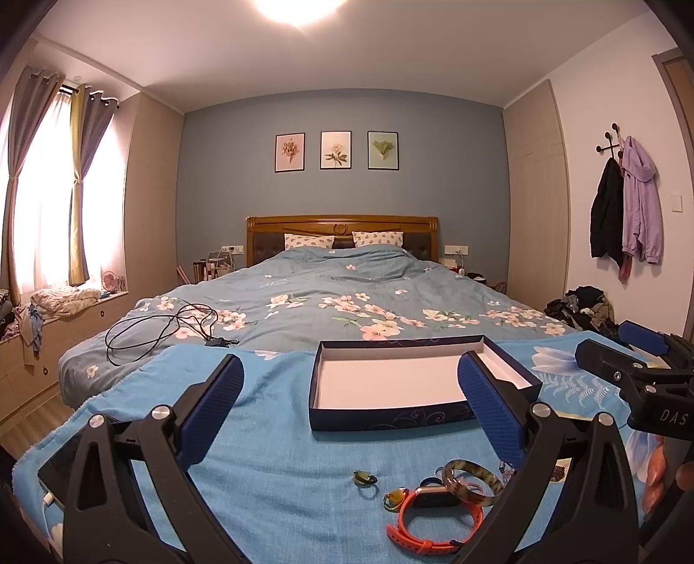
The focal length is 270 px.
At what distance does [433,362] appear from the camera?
41.9 cm

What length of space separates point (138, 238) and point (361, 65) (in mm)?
2571

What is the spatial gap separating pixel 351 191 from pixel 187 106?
217.1cm

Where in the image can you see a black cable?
(160,329)

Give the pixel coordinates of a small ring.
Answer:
(364, 478)

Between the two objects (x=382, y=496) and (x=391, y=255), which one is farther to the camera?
(x=391, y=255)

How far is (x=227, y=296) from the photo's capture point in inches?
44.64

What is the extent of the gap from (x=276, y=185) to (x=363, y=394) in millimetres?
2454

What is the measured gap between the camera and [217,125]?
7.534 ft

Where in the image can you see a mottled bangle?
[470,475]

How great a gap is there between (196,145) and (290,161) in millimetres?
1184

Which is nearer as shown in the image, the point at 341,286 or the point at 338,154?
the point at 341,286

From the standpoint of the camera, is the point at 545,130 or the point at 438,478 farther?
the point at 545,130

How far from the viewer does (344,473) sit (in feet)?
0.655

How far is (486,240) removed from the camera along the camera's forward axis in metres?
2.490

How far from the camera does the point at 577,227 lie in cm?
145.3

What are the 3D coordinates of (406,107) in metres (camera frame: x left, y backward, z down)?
(-0.573, -2.265, -1.741)

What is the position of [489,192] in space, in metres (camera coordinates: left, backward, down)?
(-1.443, -2.400, -0.899)

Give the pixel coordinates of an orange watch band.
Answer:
(433, 524)

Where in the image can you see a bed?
(347, 277)

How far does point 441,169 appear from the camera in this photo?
237.5 cm

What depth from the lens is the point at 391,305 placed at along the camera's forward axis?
106.8cm
